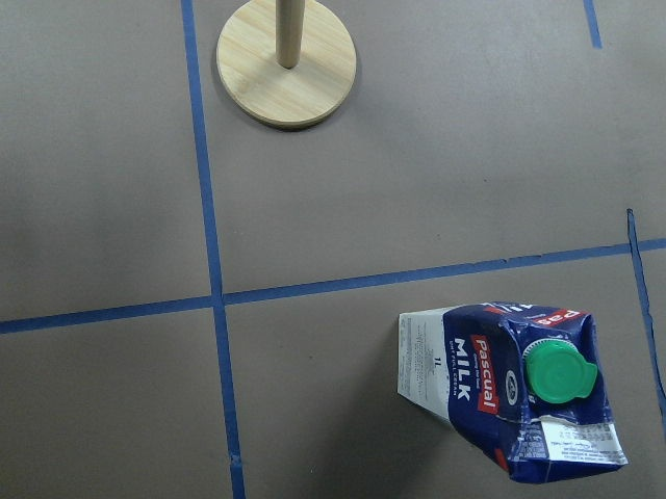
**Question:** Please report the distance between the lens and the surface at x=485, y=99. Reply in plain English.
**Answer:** From the look of it, the surface at x=485, y=99 is 46.9 cm from the camera.

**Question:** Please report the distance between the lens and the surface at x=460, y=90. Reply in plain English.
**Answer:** From the look of it, the surface at x=460, y=90 is 46.7 cm from the camera.

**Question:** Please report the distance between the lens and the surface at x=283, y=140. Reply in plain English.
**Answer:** From the look of it, the surface at x=283, y=140 is 44.0 cm from the camera.

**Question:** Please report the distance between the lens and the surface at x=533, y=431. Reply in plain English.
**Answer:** From the look of it, the surface at x=533, y=431 is 25.0 cm from the camera.

